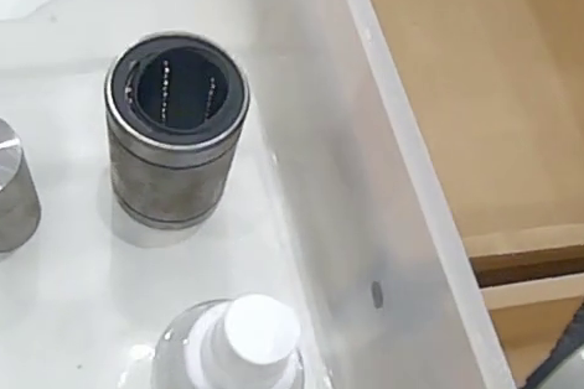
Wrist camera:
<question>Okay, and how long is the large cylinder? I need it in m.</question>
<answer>0.081</answer>
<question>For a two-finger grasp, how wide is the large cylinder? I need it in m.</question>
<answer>0.047</answer>
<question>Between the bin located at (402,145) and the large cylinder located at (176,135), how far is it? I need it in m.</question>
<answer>0.075</answer>
